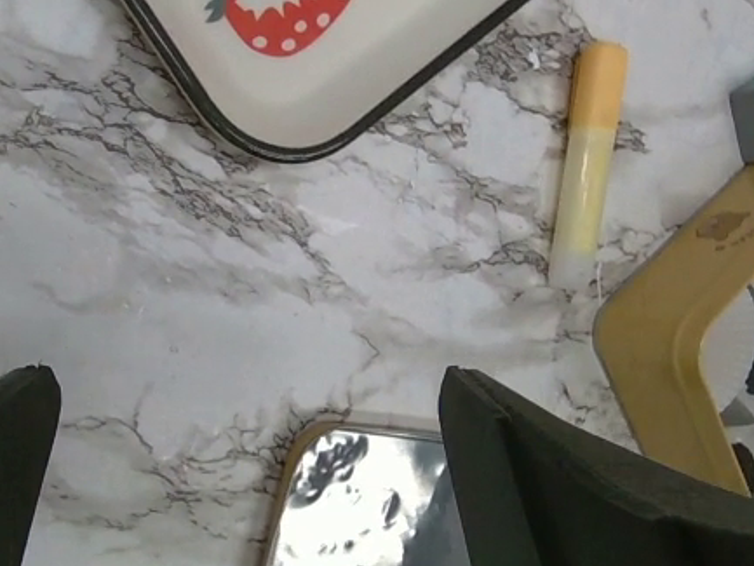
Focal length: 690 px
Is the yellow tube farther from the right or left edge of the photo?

left

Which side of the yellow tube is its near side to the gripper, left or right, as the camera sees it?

left

